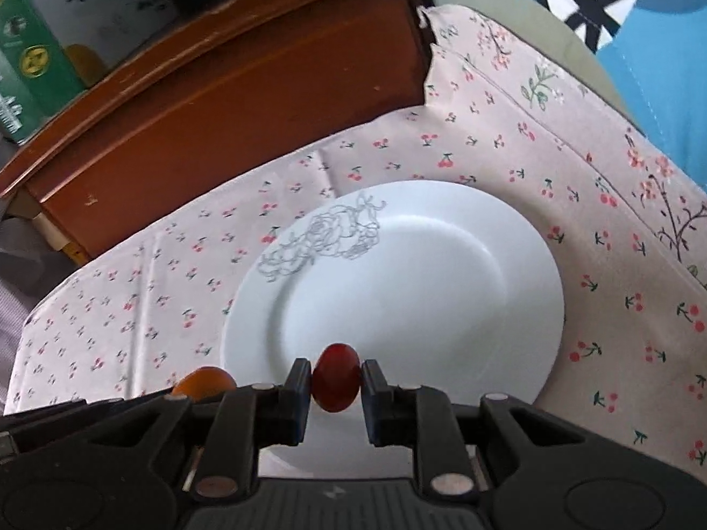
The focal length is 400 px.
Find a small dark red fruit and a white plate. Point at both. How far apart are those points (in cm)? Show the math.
Small dark red fruit: pixel (337, 368), depth ≈ 13.5 cm
White plate: pixel (436, 280), depth ≈ 23.1 cm
Gap in the image plane ≈ 6.5 cm
Depth gap = 23.1 - 13.5 = 9.6 cm
Distance = sqrt(gap in the image plane^2 + depth gap^2) = sqrt(6.5^2 + 9.6^2) = 11.6 cm
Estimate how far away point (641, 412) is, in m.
0.138
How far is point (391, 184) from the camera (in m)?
0.283
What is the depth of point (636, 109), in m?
0.121
